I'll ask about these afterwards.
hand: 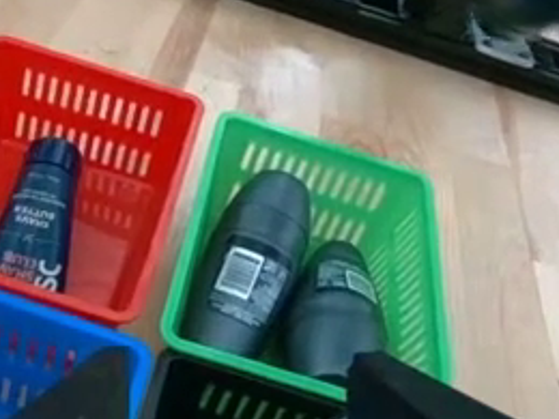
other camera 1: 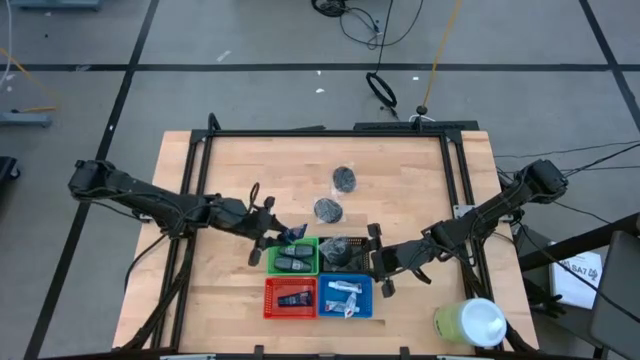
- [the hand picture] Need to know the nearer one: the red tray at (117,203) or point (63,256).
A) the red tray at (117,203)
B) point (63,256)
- B)
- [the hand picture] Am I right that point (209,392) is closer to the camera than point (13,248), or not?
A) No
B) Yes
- B)
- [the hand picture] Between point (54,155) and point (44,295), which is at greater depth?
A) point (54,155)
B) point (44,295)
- A)
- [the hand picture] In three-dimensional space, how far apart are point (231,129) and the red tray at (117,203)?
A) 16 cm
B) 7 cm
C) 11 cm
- B)
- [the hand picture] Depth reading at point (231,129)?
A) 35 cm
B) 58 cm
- A)
